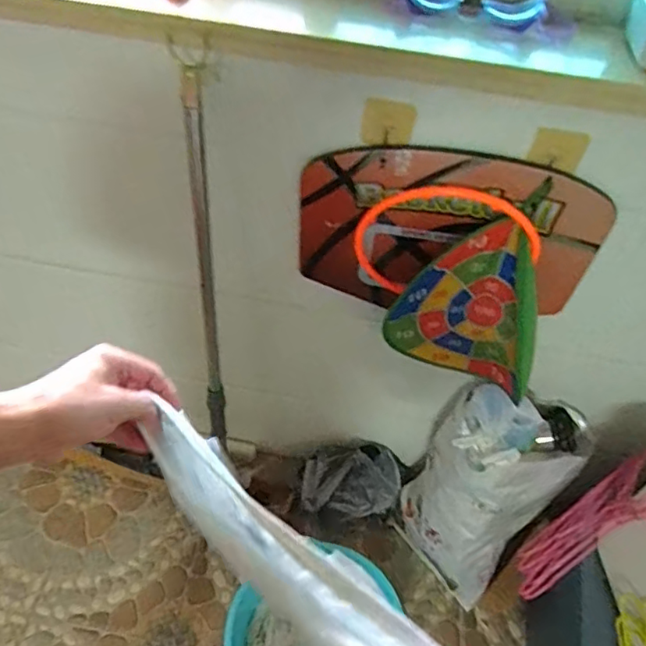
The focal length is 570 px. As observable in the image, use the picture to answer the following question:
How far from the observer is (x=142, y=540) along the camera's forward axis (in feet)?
4.396

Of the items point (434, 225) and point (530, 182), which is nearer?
point (530, 182)

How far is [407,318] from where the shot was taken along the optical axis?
881 millimetres

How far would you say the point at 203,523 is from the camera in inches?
18.85

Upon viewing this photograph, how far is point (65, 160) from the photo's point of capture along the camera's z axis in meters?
0.866

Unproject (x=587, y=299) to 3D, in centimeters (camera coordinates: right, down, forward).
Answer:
(40.8, -3.6, 88.3)

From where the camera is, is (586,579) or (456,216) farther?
(586,579)

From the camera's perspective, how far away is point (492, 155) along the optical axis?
0.699 meters

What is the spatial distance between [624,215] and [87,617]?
4.225ft

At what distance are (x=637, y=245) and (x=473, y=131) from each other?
0.999 ft

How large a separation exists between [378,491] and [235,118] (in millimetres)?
953

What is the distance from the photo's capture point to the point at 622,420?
114.9cm

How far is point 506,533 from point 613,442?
0.292m

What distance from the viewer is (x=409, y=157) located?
707mm

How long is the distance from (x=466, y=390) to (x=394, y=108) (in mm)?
564

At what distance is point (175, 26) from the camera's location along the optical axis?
1.980 ft

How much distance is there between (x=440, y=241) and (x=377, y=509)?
772mm

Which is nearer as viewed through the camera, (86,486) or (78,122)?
(78,122)

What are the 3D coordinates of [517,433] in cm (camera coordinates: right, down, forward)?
(33.6, 19.0, 98.6)

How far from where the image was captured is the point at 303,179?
2.468 feet

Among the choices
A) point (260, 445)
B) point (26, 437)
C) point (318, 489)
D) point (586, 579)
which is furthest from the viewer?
point (260, 445)

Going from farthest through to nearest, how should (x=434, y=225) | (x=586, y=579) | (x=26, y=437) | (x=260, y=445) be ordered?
(x=260, y=445), (x=586, y=579), (x=434, y=225), (x=26, y=437)

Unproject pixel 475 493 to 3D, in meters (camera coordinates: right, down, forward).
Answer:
(0.268, 0.300, 1.006)
